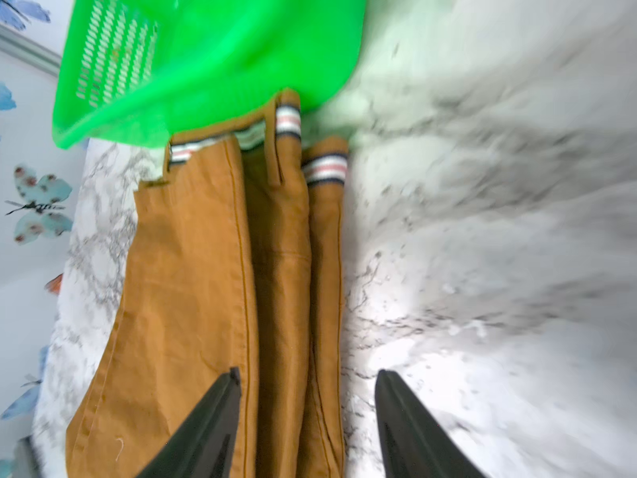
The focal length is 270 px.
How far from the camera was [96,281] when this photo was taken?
37.3cm

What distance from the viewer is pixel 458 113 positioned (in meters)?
0.144

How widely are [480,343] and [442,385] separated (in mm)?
26

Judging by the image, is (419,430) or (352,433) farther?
(352,433)

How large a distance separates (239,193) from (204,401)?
0.313ft

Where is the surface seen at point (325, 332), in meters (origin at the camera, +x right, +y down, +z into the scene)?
(0.003, 0.047, 0.146)

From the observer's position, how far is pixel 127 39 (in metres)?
0.321

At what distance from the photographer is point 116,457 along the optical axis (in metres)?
0.189

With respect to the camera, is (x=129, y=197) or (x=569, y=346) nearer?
(x=569, y=346)

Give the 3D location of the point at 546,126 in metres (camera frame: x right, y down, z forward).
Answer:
(0.099, -0.046, 0.125)

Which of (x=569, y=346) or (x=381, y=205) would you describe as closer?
(x=569, y=346)

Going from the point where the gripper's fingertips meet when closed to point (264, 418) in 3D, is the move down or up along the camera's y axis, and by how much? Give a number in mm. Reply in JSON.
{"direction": "down", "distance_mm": 36}

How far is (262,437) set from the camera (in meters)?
0.135

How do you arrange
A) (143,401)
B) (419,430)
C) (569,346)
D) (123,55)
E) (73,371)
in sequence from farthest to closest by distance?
(73,371) → (123,55) → (143,401) → (569,346) → (419,430)

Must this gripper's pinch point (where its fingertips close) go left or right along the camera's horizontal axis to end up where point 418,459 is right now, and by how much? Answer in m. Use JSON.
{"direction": "right", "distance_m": 0.025}

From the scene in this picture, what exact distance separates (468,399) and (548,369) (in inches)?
1.30

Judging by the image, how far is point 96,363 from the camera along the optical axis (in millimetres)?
336

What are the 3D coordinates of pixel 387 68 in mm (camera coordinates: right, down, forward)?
(42, -98, 168)

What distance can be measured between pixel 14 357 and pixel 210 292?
0.692m

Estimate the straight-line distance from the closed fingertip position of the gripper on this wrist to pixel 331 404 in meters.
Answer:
0.056

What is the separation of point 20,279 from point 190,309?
2.040ft

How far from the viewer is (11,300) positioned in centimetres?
50.3

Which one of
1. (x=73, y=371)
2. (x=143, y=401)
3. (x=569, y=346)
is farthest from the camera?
(x=73, y=371)

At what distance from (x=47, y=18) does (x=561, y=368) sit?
2.543 feet

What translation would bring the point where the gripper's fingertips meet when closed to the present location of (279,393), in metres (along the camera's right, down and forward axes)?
(-0.018, 0.023, 0.041)

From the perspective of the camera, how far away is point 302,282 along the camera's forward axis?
0.473 feet

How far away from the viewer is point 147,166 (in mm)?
325
